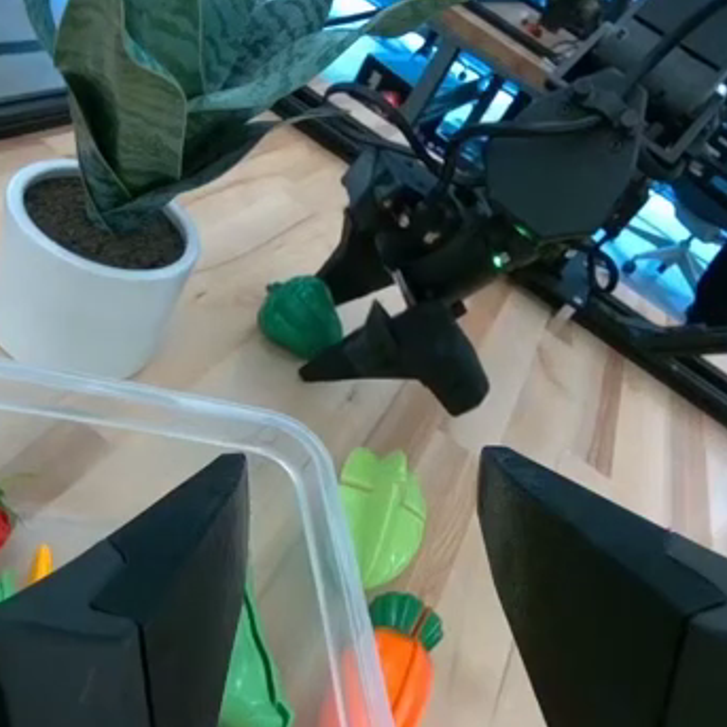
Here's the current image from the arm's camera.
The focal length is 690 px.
- What about the container seen at (109, 439), within 40 cm of the jaw tips? True or false?
- true
